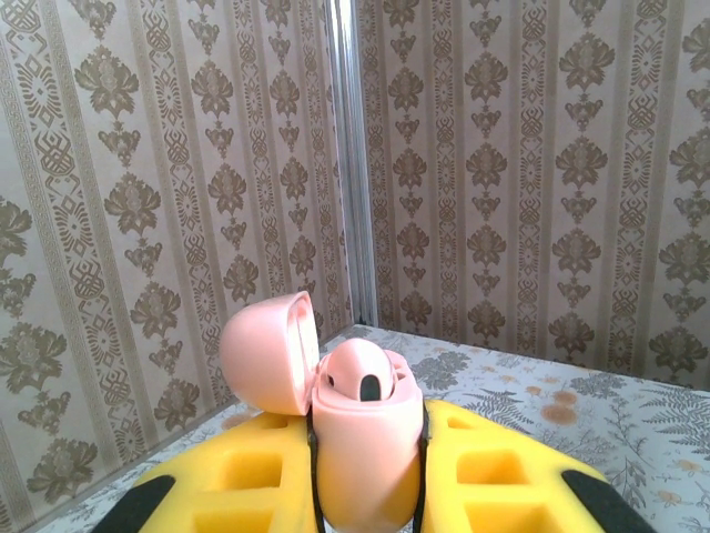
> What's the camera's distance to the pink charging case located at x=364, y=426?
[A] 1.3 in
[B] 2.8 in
[B]
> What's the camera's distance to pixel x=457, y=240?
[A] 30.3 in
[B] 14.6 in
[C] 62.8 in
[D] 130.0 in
[A]
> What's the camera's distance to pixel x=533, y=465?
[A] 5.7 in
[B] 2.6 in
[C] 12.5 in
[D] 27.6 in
[B]
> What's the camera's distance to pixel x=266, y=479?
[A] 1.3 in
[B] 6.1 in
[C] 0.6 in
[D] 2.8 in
[D]
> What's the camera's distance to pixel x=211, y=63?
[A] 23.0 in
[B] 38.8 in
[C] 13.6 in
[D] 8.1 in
[A]
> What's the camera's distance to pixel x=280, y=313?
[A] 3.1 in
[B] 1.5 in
[A]
